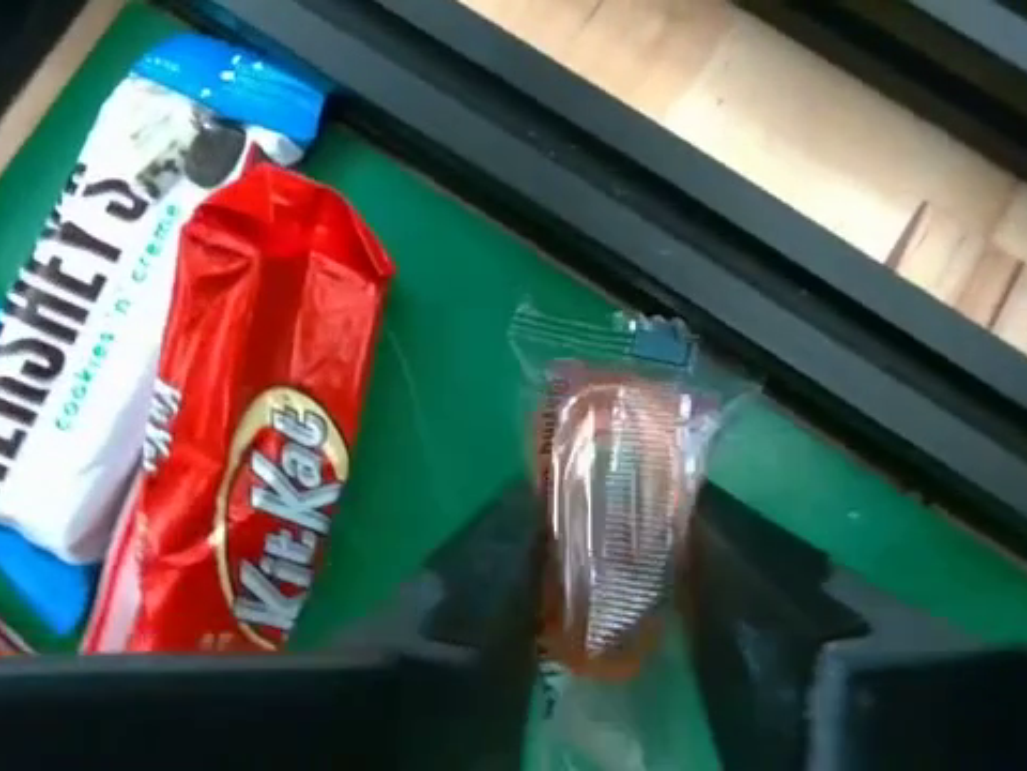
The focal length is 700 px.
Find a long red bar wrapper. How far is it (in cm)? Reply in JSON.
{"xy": [283, 268], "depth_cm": 9.7}
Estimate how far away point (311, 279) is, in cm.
10.0
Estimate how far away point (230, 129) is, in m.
0.109
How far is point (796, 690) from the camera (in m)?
0.064
